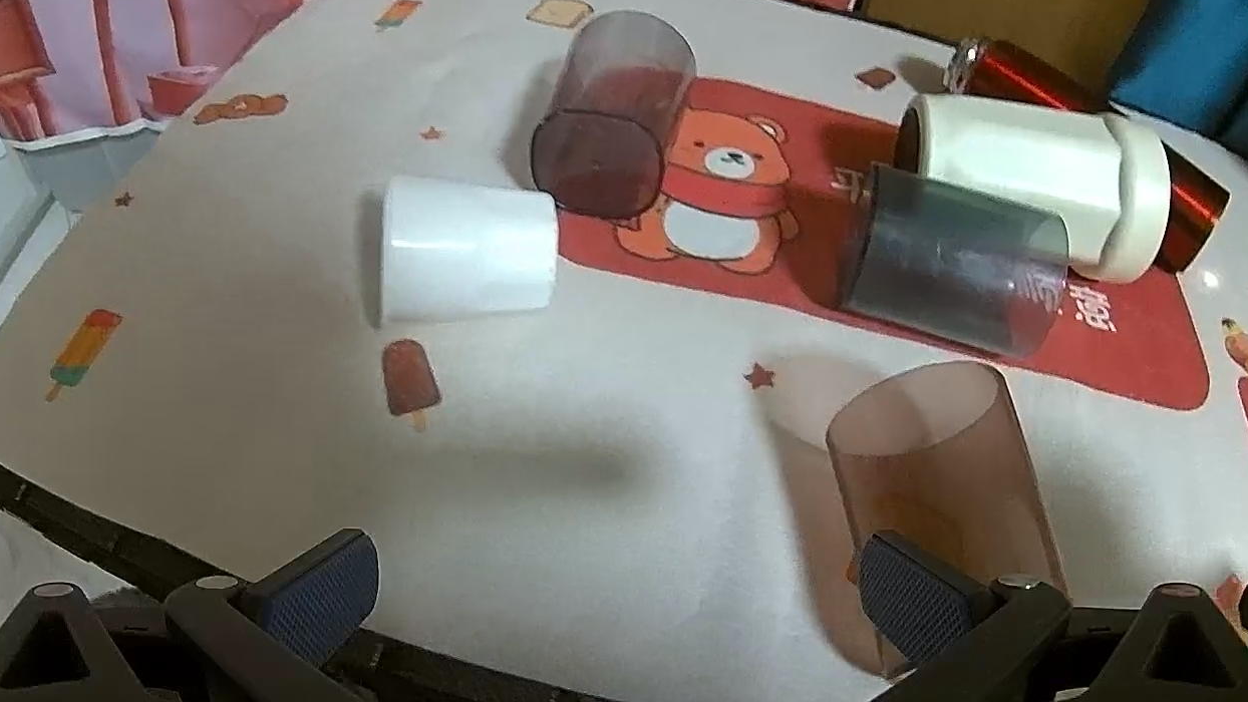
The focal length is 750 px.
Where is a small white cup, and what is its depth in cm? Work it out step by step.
Pixel: (468, 251)
Endpoints: (380, 250), (557, 250)
Apparent size = 557 - 380 = 177 px
Physical size ~ 6.5 cm
Distance from the camera = focal length * physical size / apparent size = 750 * 6.5 / 177 = 27.5 cm
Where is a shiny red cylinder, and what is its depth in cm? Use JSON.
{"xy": [1195, 186], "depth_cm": 32.7}
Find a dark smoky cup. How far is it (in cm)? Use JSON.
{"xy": [618, 125], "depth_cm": 30.3}
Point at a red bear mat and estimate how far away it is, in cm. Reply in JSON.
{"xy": [1125, 336], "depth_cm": 32.9}
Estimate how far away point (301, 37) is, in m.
0.446
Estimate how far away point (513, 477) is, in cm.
26.1
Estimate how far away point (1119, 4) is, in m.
0.469
